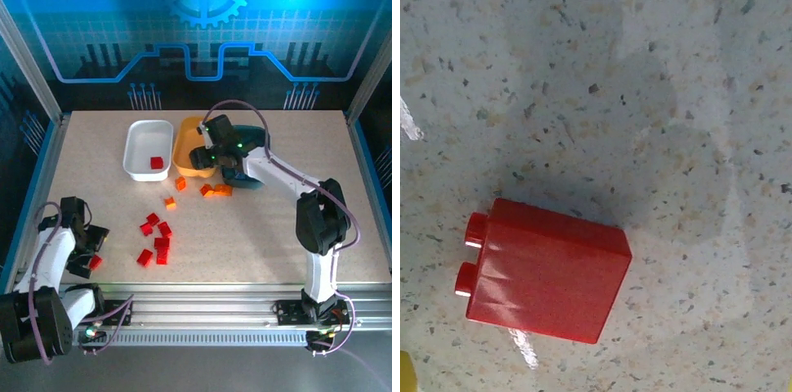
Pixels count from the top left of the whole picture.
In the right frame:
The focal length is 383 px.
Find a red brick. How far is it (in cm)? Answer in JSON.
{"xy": [548, 271], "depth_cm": 9.9}
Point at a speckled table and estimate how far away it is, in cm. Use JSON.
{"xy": [753, 145], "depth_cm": 10.5}
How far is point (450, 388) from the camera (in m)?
0.136
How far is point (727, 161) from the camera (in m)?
0.106
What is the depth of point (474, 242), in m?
0.099
